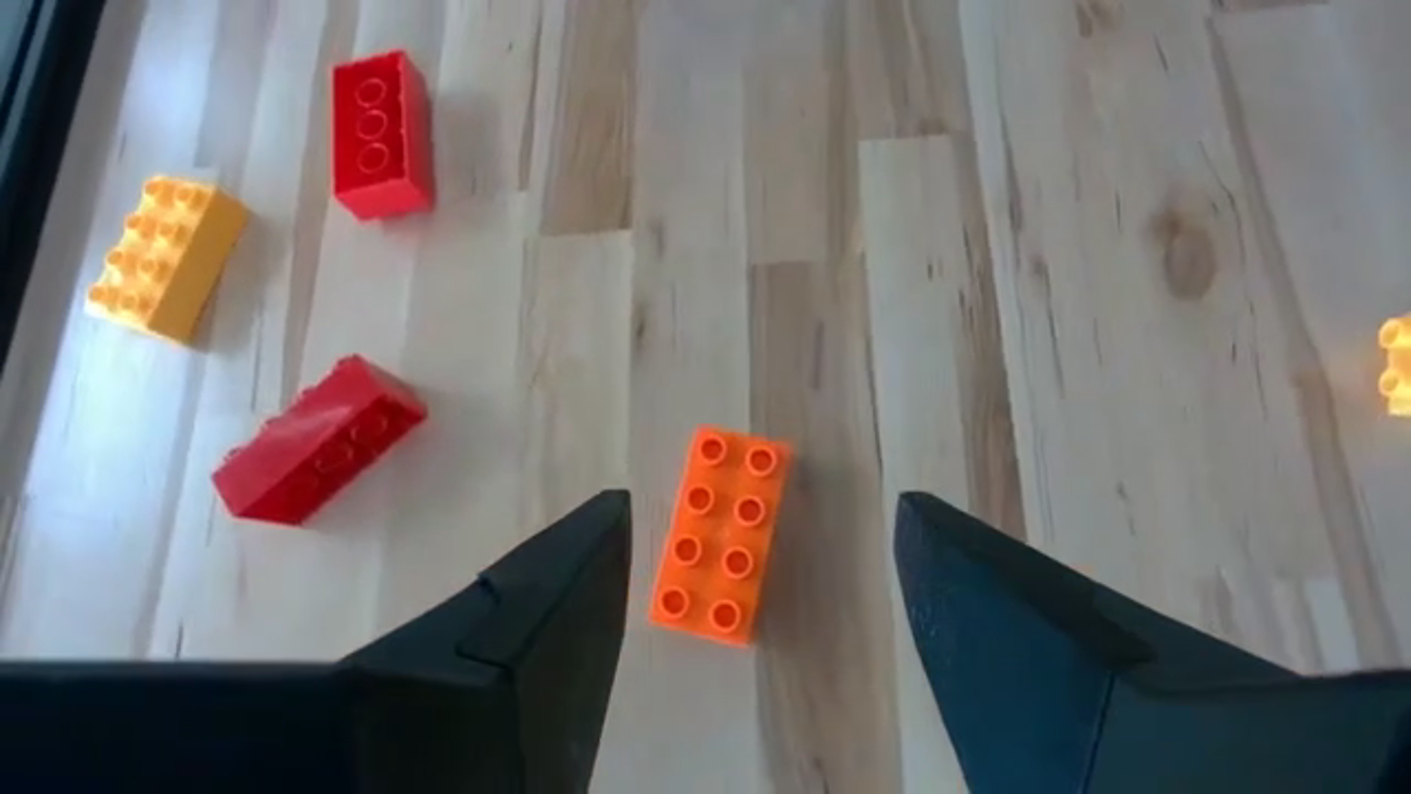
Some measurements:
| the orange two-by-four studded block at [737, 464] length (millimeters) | 63 |
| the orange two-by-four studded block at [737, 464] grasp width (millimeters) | 31 |
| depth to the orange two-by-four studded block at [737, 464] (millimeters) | 227 |
